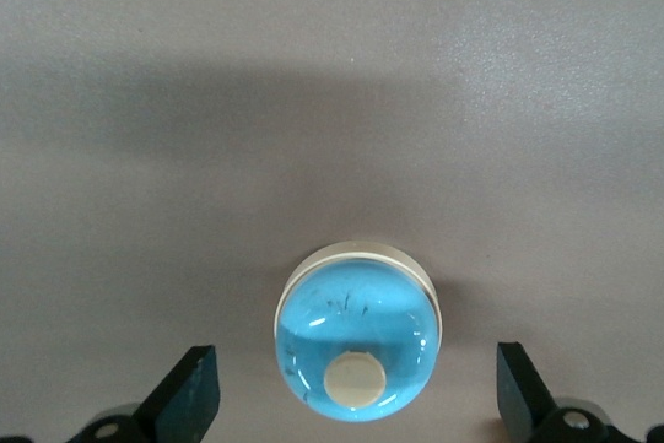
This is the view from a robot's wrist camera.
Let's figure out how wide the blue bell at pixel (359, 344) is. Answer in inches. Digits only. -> 2.3
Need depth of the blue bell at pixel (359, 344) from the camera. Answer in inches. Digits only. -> 6.0
